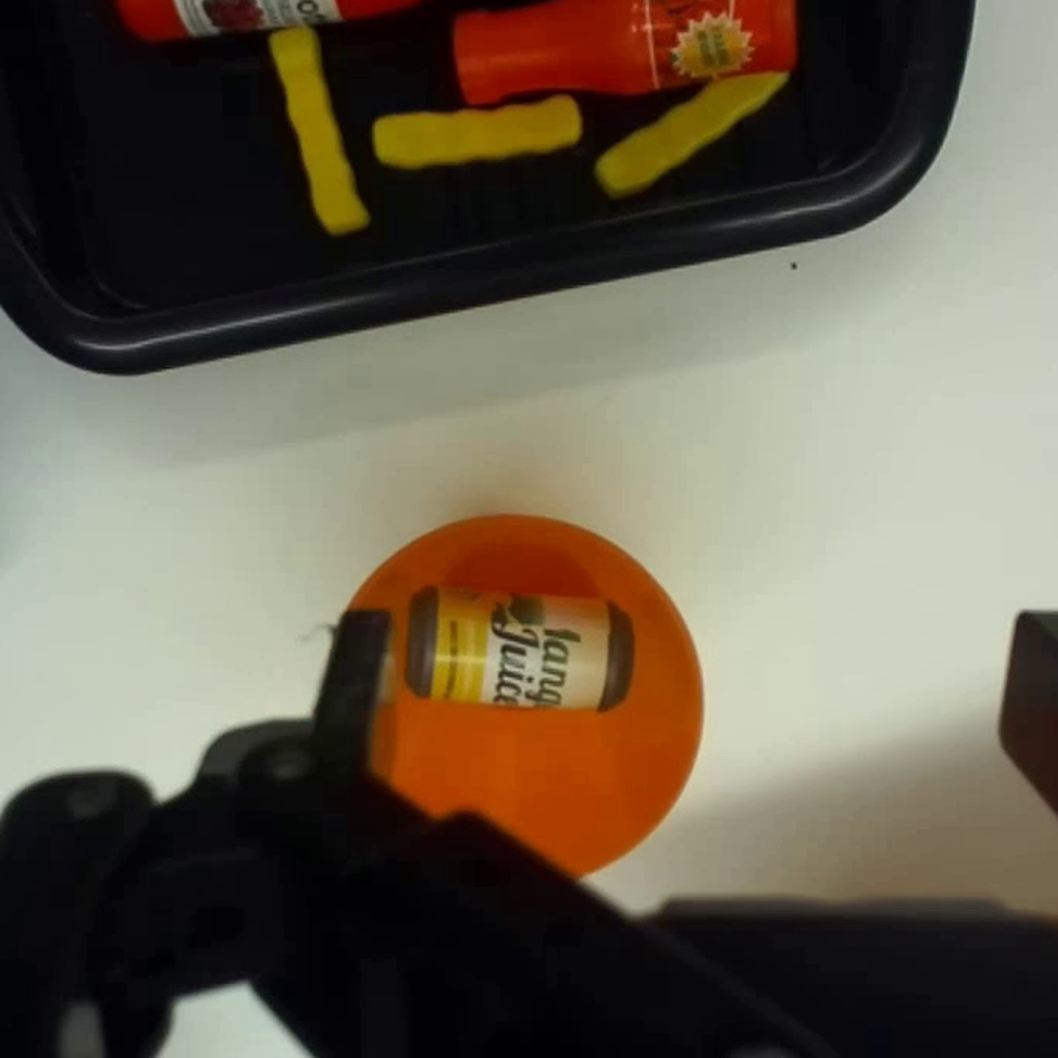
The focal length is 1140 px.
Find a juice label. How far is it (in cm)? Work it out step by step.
Position in the image: (522, 645)
Edges: (436, 644), (607, 657)
Size in the image = √((607 - 436)² + (657 - 644)²) = 171 px
True size ≈ 3.8 cm
Distance = focal length · true size / size in the image = 1140 · 3.8 / 171 = 25.3 cm
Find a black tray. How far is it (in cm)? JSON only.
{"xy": [109, 149], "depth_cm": 30.1}
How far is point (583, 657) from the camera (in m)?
0.25
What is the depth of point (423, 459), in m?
0.31
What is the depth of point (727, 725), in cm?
31.2
